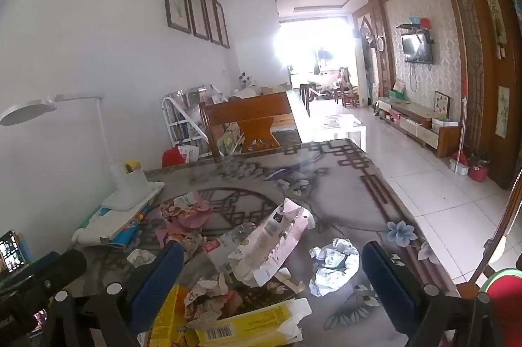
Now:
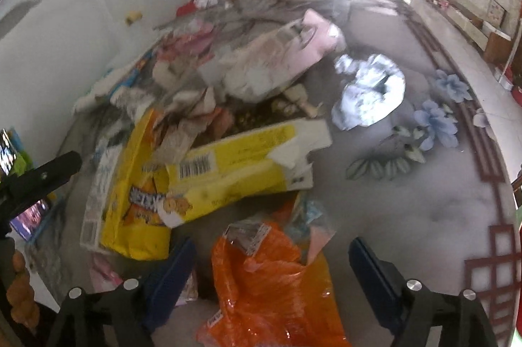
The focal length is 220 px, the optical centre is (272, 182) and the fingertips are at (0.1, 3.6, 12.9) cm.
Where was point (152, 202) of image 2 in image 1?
out of view
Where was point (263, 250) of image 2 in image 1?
out of view
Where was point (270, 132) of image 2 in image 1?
[271, 310]
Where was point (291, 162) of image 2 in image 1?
[290, 331]
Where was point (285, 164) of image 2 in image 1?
[286, 333]
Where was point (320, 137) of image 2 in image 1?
[305, 309]
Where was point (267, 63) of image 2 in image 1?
[263, 257]
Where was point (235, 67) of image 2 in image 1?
[241, 262]
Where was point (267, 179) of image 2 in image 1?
[275, 341]
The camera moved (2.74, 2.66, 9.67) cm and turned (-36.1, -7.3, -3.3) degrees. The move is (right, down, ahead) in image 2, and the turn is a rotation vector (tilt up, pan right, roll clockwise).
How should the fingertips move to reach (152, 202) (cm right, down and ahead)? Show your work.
Match in image 1: out of view, so can't triangulate
Depth ≈ 16.0 cm
Right of the camera ≈ -9.8 cm
Down from the camera ≈ 1.7 cm
From the fingertips = (right, down, depth) - fingertips = (-9.8, 1.7, 16.0) - (0.1, 3.6, 12.9) = (-9.9, -1.9, 3.1) cm
Between the fingers? no
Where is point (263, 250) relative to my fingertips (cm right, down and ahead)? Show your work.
Match in image 1: out of view, so can't triangulate
Depth ≈ 10.8 cm
Right of the camera ≈ -0.5 cm
Down from the camera ≈ 3.5 cm
From the fingertips = (right, down, depth) - fingertips = (-0.5, 3.5, 10.8) - (0.1, 3.6, 12.9) = (-0.6, -0.1, -2.1) cm
Between the fingers? yes
